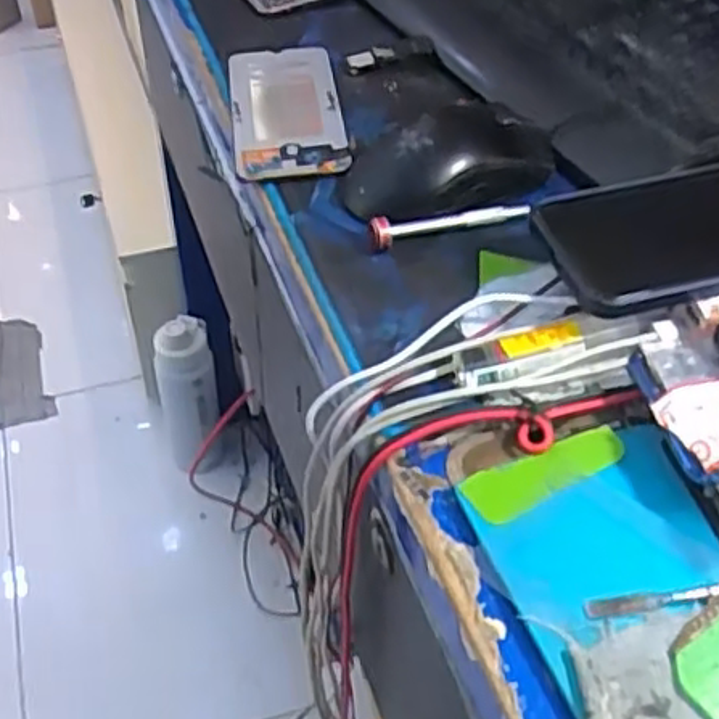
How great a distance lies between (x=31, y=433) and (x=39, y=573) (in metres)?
0.293

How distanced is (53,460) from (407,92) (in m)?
1.131

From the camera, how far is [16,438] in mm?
1516

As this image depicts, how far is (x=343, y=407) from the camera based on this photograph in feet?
1.430

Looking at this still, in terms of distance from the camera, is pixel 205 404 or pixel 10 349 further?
pixel 10 349

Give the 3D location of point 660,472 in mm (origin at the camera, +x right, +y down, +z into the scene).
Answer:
(126, 47, 392)

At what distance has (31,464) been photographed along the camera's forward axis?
154.4cm

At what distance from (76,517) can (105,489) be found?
0.080m

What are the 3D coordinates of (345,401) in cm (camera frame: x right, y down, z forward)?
(-0.7, 2.0, 43.6)

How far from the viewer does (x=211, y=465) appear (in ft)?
4.796

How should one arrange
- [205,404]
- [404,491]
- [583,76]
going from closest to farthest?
[404,491] < [583,76] < [205,404]

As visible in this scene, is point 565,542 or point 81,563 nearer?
point 565,542

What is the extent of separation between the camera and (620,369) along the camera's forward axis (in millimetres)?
428

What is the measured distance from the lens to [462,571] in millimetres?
368

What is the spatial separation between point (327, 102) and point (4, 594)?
1.276 m

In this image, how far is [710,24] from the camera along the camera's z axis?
2.006ft

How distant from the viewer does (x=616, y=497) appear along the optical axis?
15.14 inches

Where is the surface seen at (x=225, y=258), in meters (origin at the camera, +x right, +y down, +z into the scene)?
(-0.172, -0.131, 1.173)

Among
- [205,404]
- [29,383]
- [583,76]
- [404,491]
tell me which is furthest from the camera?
[29,383]

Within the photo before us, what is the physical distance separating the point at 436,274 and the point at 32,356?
51.81 inches

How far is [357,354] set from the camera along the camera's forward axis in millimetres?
446

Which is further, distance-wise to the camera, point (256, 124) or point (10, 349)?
point (10, 349)

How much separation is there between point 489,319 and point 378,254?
77 millimetres
